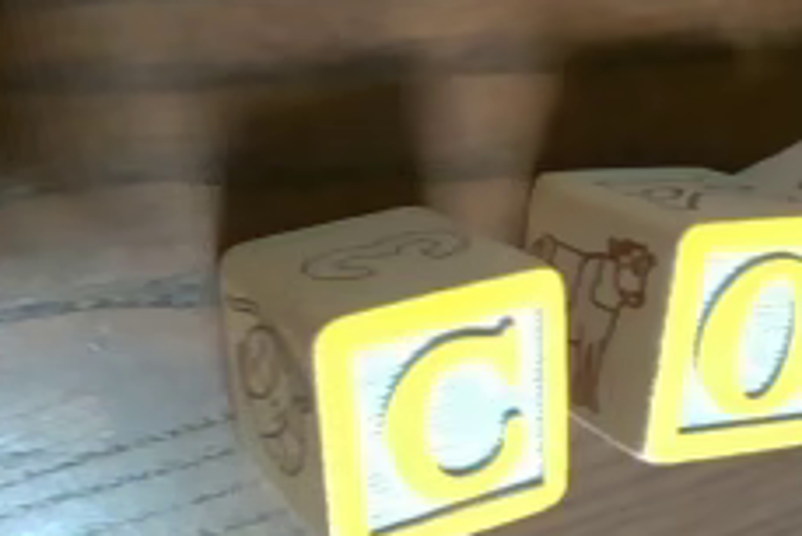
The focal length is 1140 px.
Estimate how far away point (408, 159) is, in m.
0.15
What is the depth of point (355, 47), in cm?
13.8
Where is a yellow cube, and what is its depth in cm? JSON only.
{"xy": [386, 310], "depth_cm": 11.6}
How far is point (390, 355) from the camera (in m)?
0.12
